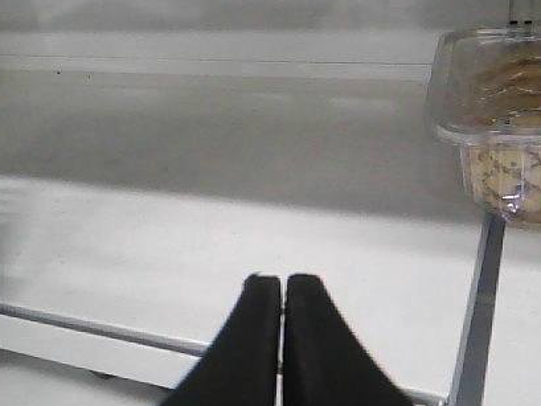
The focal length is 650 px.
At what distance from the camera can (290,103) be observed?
25.21 inches

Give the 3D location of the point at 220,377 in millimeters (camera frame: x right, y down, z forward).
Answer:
(-6, 22, 83)

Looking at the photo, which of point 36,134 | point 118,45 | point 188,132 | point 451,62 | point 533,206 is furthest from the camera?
point 118,45

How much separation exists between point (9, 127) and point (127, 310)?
342mm

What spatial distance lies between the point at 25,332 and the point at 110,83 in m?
0.34

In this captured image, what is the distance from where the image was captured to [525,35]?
0.47 metres

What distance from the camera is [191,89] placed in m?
0.70

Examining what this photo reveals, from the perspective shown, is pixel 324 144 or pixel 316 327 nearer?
pixel 316 327

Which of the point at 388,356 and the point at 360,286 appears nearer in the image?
the point at 388,356

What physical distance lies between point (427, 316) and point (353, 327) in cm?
4.6

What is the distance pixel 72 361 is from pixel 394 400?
43.5cm

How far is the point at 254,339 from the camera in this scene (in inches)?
3.65

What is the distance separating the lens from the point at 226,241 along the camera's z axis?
1.639ft

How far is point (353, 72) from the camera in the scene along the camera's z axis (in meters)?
0.65

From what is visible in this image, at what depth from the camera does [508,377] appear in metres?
0.36

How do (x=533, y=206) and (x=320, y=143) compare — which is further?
(x=320, y=143)

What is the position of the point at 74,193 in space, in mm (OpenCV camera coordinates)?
(-174, -8, 589)

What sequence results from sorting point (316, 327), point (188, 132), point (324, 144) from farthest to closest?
1. point (188, 132)
2. point (324, 144)
3. point (316, 327)

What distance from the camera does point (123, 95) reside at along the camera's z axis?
2.352 feet

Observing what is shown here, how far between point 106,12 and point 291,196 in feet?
1.17

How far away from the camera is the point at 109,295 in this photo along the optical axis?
1.572 feet

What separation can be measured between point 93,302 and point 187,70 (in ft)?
1.11

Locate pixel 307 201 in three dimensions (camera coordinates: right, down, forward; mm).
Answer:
(29, -1, 518)
